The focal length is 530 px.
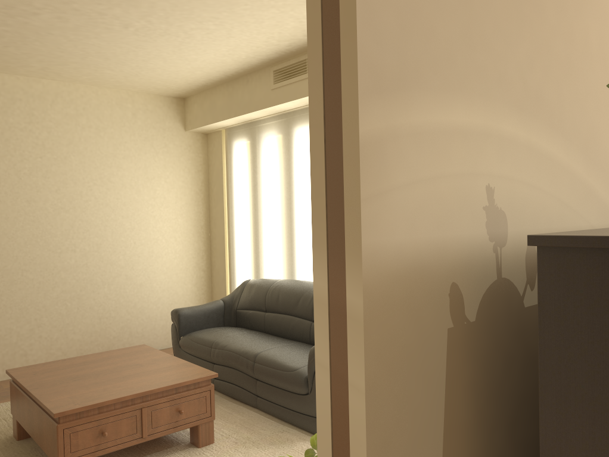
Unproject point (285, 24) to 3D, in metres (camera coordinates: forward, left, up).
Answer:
(4.04, 0.15, 1.56)

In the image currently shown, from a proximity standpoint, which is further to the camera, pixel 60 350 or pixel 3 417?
pixel 60 350

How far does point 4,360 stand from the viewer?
5174 millimetres

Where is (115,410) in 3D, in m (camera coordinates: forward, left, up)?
(3.15, 1.13, -1.08)

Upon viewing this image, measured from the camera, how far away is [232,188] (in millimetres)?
6217

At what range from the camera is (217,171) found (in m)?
6.48

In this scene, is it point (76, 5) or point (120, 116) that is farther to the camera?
point (120, 116)

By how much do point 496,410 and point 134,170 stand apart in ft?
18.4

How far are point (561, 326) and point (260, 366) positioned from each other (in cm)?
351

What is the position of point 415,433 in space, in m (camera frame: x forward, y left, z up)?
(0.86, -0.18, -0.33)

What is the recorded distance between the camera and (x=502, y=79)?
104 cm

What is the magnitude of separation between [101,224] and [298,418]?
10.7 feet

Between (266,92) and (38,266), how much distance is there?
2.90 meters

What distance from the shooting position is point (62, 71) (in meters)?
5.14

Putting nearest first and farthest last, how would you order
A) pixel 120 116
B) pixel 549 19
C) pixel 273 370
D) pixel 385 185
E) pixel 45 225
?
pixel 385 185
pixel 549 19
pixel 273 370
pixel 45 225
pixel 120 116

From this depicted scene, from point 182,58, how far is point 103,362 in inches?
107

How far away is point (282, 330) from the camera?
4.84 metres

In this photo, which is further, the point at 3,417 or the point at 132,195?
the point at 132,195

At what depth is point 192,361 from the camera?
16.3ft

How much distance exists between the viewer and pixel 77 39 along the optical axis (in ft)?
13.9

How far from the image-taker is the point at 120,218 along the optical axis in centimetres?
593

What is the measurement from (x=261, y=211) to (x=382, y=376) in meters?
5.04

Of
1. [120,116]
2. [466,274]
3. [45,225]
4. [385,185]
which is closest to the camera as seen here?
[385,185]
